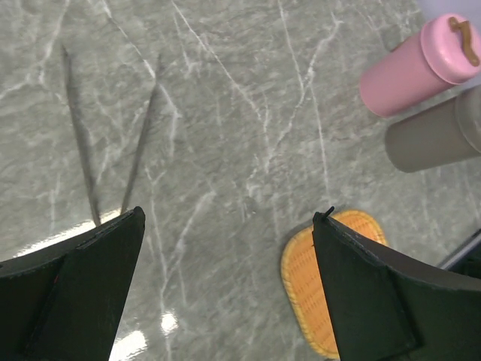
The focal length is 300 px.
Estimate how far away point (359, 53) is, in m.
0.58
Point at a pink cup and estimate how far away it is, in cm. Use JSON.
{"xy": [437, 59], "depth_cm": 42.3}
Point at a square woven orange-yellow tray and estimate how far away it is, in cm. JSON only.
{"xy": [301, 278], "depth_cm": 44.6}
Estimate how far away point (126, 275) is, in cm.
12.7
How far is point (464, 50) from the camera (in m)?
0.43
